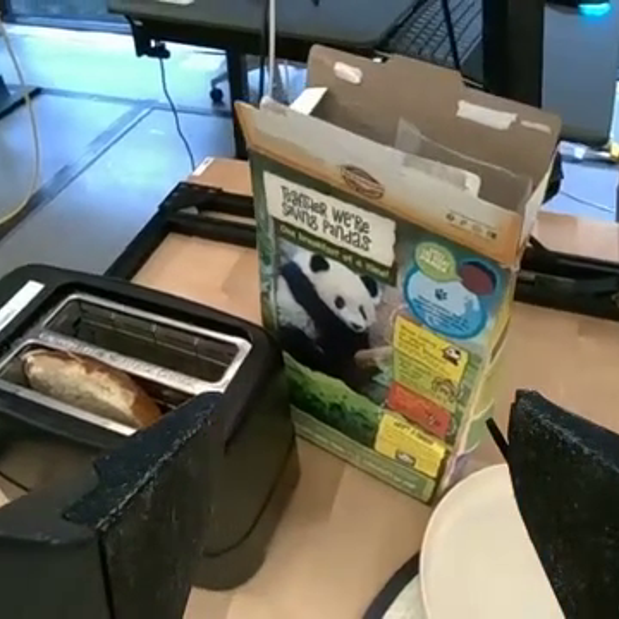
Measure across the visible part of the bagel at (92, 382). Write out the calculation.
True span ≈ 2.9 cm
Edges: (81, 410), (101, 362)
Span in the image = √((101 - 81)² + (410 - 362)²) = 52 px
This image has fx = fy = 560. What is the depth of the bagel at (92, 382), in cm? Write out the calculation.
Distance = focal length × true span / span in the image = 560 × 2.9 / 52 = 31.2 cm
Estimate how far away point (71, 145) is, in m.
2.525
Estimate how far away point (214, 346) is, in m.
0.349
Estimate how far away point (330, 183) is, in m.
0.265
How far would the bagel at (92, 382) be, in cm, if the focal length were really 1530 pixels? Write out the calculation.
Distance = focal length × true span / span in the image = 1530 × 2.9 / 52 = 85.3 cm
